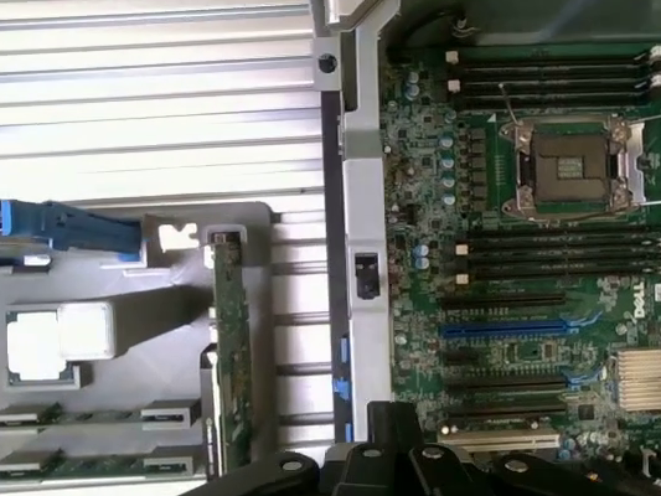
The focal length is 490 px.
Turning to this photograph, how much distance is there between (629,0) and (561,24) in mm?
43

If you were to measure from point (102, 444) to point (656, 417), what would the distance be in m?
0.421

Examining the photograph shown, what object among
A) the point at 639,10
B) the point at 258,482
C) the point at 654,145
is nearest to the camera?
the point at 258,482

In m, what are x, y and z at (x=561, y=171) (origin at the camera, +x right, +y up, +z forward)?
(0.169, 0.056, 0.351)

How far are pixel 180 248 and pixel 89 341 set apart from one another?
147 millimetres

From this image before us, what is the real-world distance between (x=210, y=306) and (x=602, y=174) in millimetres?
308

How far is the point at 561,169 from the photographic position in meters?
0.351

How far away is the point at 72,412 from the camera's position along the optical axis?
1.232ft

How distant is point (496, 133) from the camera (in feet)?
1.165

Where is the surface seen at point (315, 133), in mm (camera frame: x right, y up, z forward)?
(-11, 88, 381)

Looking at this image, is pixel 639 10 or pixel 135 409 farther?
pixel 135 409

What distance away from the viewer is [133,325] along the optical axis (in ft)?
0.857

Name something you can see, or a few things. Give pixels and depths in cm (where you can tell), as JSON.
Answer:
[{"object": "grey holder tray", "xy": [144, 283]}, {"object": "CPU socket", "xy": [572, 165], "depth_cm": 35.1}]

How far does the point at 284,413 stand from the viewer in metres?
0.376

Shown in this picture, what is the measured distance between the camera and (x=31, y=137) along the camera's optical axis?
0.394m

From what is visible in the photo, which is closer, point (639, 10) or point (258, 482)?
point (258, 482)

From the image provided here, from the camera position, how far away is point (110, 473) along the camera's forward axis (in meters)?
0.354

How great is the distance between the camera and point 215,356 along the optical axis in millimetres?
302
